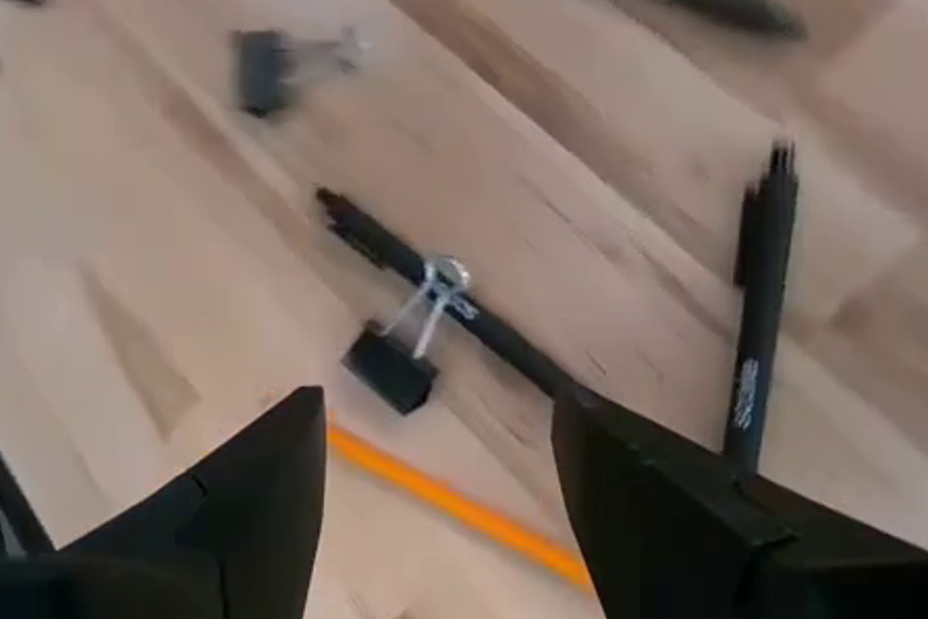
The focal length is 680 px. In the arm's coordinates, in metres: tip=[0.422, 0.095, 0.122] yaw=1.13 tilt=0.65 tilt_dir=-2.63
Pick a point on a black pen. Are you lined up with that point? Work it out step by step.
Black pen: pixel (773, 198)
Spot straight below the gripper: (628, 353)
Gap right in the image ~ 0.041 m
Gap up in the image ~ 0.047 m
Image right, in the arm's axes = (cos(yaw), sin(yaw)) = (cos(1.13), sin(1.13)) = (0.427, 0.904)
Image up, in the arm's axes = (-sin(yaw), cos(yaw)) = (-0.904, 0.427)
Move = gap right * image right + gap up * image up = 0.041 * (0.427, 0.904) + 0.047 * (-0.904, 0.427) = (-0.025, 0.057) m
New position = tip + move = (0.422, 0.095) + (-0.025, 0.057) = (0.397, 0.152) m
Distance to move = sqrt((-0.025)**2 + 0.057**2) = 0.062 m
Lined up (within 0.02 m)? 0.062 >= 0.02, so no
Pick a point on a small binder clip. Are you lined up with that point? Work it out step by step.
Small binder clip: pixel (389, 364)
Spot straight below the gripper: (628, 353)
Gap right in the image ~ -0.078 m
Gap up in the image ~ -0.006 m
Image right, in the arm's axes = (cos(yaw), sin(yaw)) = (cos(1.13), sin(1.13)) = (0.427, 0.904)
Image up, in the arm's axes = (-sin(yaw), cos(yaw)) = (-0.904, 0.427)
Move = gap right * image right + gap up * image up = -0.078 * (0.427, 0.904) + (-0.006) * (-0.904, 0.427) = (-0.028, -0.073) m
New position = tip + move = (0.422, 0.095) + (-0.028, -0.073) = (0.394, 0.022) m
Distance to move = sqrt((-0.028)**2 + (-0.073)**2) = 0.078 m
Lined up (within 0.02 m)? 0.078 >= 0.02, so no
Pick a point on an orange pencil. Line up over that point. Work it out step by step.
Orange pencil: pixel (362, 455)
Spot straight below the gripper: (628, 353)
Gap right in the image ~ -0.095 m
Gap up in the image ~ -0.042 m
Image right, in the arm's axes = (cos(yaw), sin(yaw)) = (cos(1.13), sin(1.13)) = (0.427, 0.904)
Image up, in the arm's axes = (-sin(yaw), cos(yaw)) = (-0.904, 0.427)
Move = gap right * image right + gap up * image up = -0.095 * (0.427, 0.904) + (-0.042) * (-0.904, 0.427) = (-0.003, -0.104) m
New position = tip + move = (0.422, 0.095) + (-0.003, -0.104) = (0.419, -0.009) m
Distance to move = sqrt((-0.003)**2 + (-0.104)**2) = 0.104 m
Lined up already (within 0.02 m)? 0.104 >= 0.02, so no
